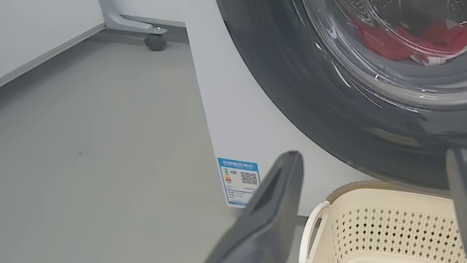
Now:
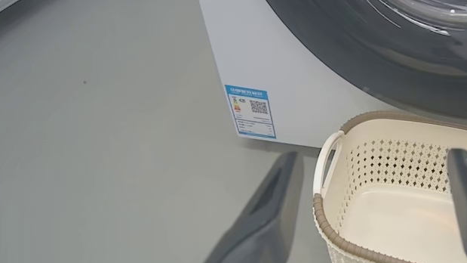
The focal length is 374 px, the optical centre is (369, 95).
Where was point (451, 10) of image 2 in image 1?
[424, 94]
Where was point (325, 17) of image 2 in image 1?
[313, 98]
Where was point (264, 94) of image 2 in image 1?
[254, 166]
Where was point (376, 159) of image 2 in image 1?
[361, 226]
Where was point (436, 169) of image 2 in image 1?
[419, 236]
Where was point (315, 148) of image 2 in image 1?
[303, 218]
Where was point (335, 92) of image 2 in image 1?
[322, 164]
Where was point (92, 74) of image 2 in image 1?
[88, 145]
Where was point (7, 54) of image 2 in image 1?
[6, 125]
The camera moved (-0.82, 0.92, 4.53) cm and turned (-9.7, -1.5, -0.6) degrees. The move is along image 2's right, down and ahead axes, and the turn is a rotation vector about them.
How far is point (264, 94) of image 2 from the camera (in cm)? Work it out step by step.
Same point in image 1: (254, 166)
Lens distortion: small
With the camera's turn undone = (254, 166) rotated by (9.7, 1.5, 0.6) degrees = (266, 100)
Shift in y = 100 - 94 = 6 px, too small to triangulate
Estimated depth ~ 50.8 cm
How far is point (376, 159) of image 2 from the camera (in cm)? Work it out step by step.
Same point in image 1: (361, 226)
Lens distortion: small
With the camera's turn undone = (361, 226) rotated by (9.7, 1.5, 0.6) degrees = (370, 158)
Shift in x = 370 - 376 = -6 px, too small to triangulate
Estimated depth ~ 51.3 cm
